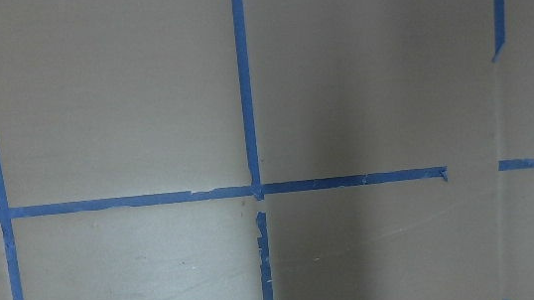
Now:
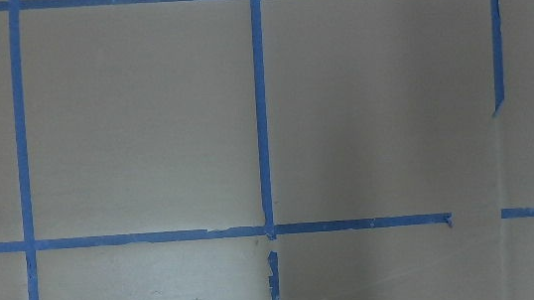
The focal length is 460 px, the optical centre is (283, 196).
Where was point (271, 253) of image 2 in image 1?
[259, 214]
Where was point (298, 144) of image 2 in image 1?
[284, 97]
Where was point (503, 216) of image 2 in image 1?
[501, 168]
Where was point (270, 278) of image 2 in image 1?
[259, 239]
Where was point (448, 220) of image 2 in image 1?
[443, 173]
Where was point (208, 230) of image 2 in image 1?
[192, 192]
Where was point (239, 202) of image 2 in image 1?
[223, 161]
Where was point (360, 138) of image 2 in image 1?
[351, 89]
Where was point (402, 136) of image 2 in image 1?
[395, 85]
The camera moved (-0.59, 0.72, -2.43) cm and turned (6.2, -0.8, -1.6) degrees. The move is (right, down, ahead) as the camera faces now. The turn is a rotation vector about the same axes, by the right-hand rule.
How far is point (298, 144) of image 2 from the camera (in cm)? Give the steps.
Match in image 1: (284, 97)
Lens distortion: small
Corrected for the turn = (284, 97) rotated by (-6.2, 0.8, 1.6) degrees = (292, 148)
Shift in x = 292 - 298 = -6 px, too small to triangulate
Estimated depth ~ 46.3 cm
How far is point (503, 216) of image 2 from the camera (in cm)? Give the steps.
Match in image 1: (501, 168)
Lens distortion: small
Corrected for the turn = (501, 168) rotated by (-6.2, 0.8, 1.6) degrees = (509, 224)
Shift in y = 224 - 216 = 8 px, too small to triangulate
Estimated depth ~ 47.0 cm
